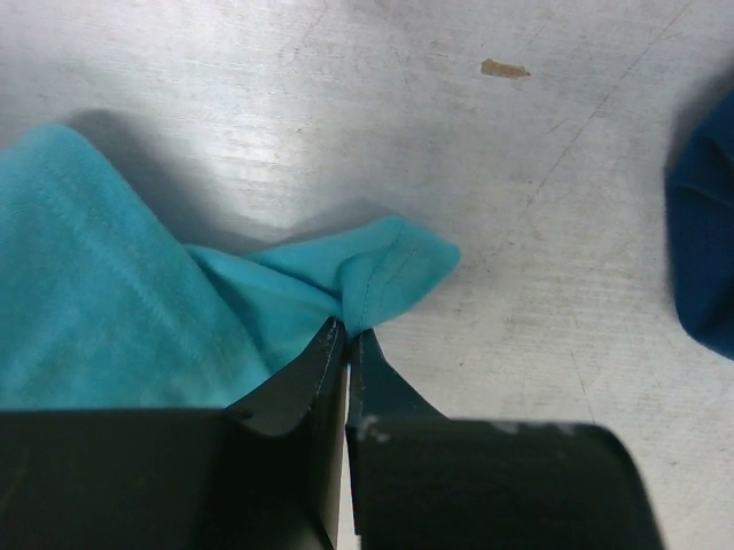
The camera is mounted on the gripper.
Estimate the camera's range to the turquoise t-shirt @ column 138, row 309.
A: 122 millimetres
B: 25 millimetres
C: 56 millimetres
A
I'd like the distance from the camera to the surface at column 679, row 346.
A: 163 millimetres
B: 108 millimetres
A
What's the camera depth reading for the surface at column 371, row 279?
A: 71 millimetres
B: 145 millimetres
B
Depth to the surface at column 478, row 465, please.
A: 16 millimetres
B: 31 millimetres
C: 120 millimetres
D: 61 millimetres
B
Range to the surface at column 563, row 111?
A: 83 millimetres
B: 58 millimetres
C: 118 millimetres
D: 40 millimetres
C
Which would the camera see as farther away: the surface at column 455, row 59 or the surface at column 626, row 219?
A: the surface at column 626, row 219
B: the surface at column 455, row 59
A
